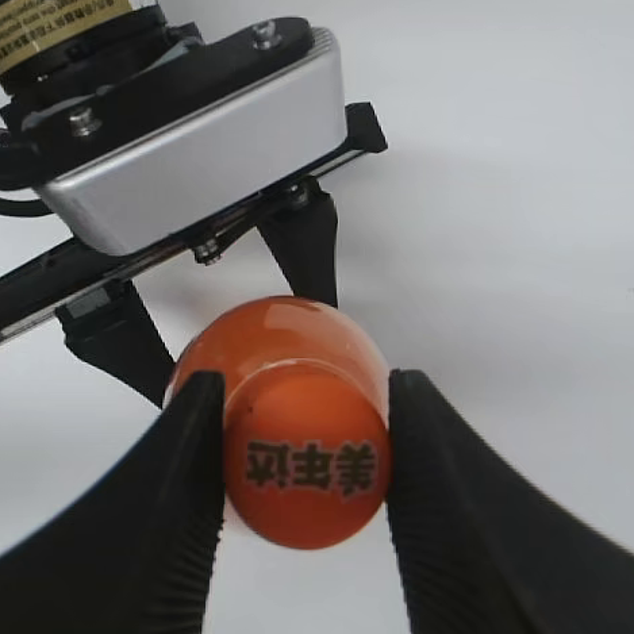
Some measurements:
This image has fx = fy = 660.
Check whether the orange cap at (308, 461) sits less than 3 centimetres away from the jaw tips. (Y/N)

Y

